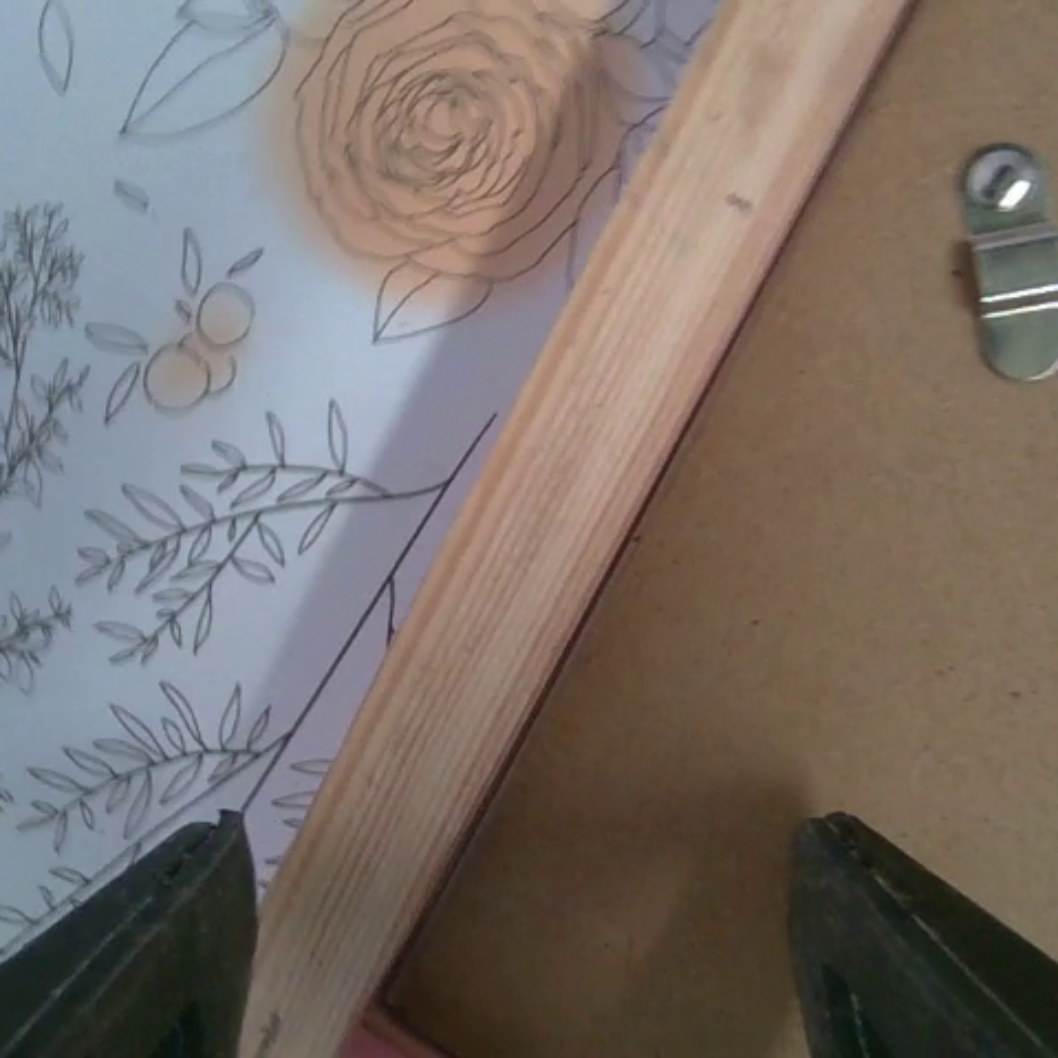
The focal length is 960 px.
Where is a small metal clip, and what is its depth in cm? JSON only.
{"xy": [1021, 254], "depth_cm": 9.3}
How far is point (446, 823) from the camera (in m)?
0.099
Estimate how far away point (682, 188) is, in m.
0.091
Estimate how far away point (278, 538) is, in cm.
12.2
